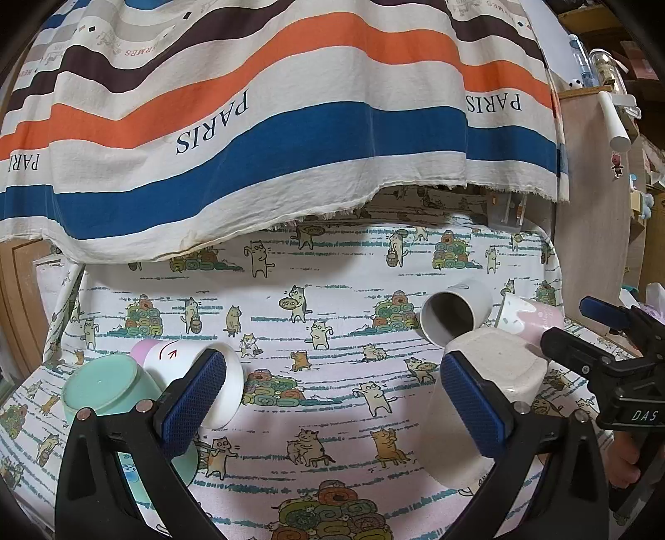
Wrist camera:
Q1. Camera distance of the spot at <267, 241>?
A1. 33.3 cm

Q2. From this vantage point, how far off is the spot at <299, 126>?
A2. 21.1 cm

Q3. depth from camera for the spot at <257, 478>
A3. 14.0 cm

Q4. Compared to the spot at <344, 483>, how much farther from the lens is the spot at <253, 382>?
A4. 11.0 cm

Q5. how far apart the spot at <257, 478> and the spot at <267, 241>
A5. 27.7 cm

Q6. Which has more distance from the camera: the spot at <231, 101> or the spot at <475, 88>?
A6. the spot at <475, 88>

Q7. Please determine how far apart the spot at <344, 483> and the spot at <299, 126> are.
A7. 30.3 cm

